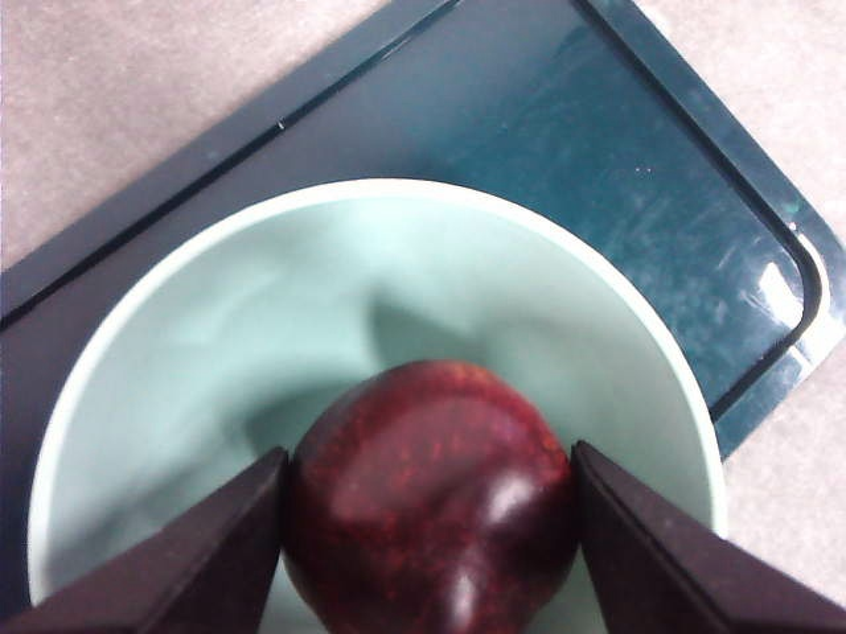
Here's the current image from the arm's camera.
Is the bowl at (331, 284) still farther away than 0.5 inches along the line the tool tip is pointing? Yes or no?
Answer: yes
Is the bowl to the gripper's left or to its right?
Answer: left
Work out whether, in its camera frame, the gripper shifts up or down to point straight at the bowl.
Answer: up
